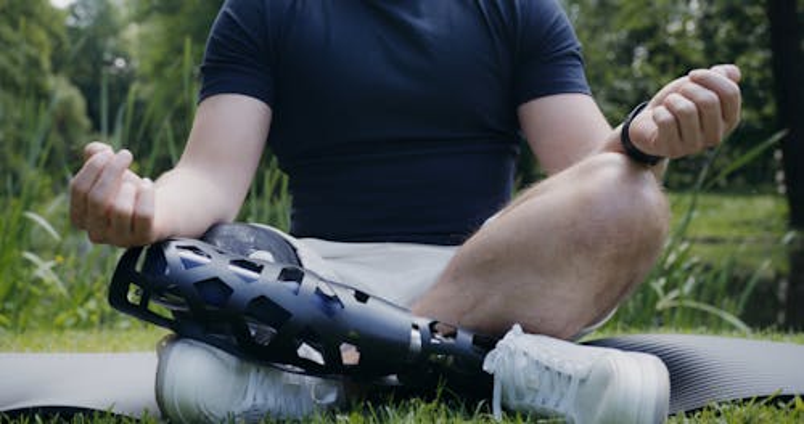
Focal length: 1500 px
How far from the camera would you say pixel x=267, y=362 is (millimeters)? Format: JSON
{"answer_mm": 1717}
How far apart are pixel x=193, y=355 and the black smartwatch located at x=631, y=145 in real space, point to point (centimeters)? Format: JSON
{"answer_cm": 55.4}
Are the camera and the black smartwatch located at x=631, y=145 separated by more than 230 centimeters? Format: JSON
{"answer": false}
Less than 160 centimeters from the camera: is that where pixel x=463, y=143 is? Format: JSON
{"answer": false}
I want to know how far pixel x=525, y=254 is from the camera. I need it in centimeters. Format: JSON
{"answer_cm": 174.7}
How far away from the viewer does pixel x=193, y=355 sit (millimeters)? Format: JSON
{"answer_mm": 1671}
